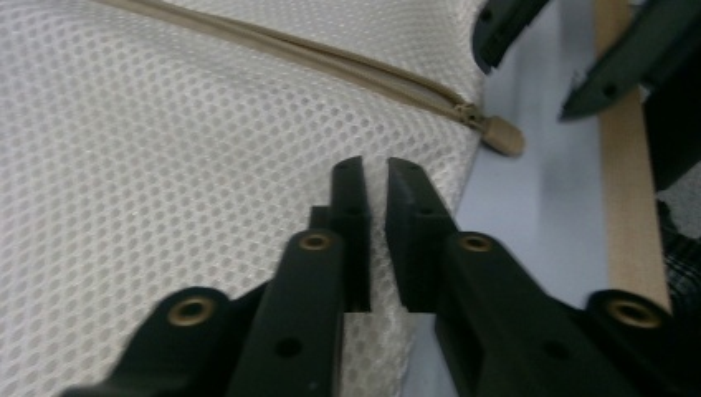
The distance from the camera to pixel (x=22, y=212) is 10 cm.
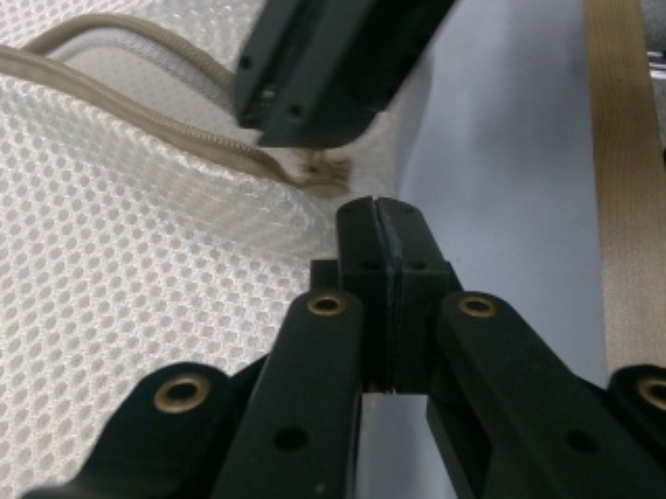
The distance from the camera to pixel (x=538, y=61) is 15 cm.
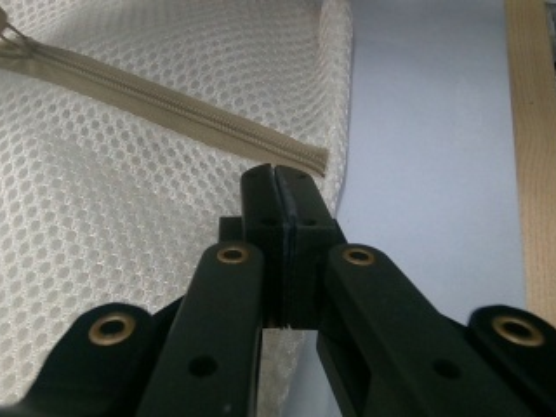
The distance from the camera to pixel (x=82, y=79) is 12 cm.
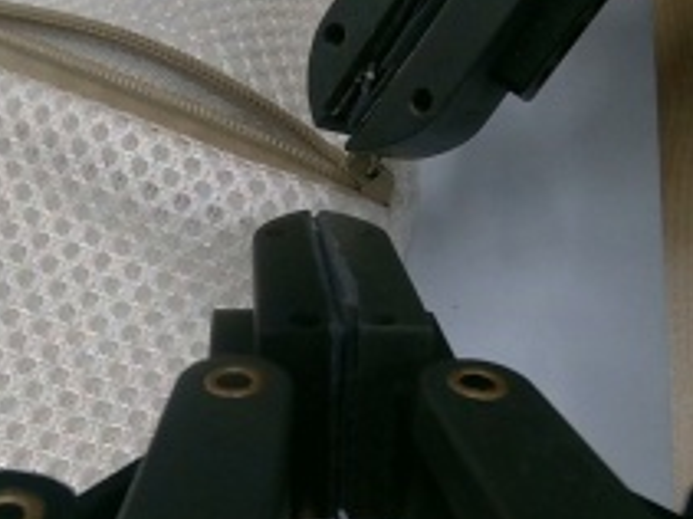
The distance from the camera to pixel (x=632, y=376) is 13 cm.
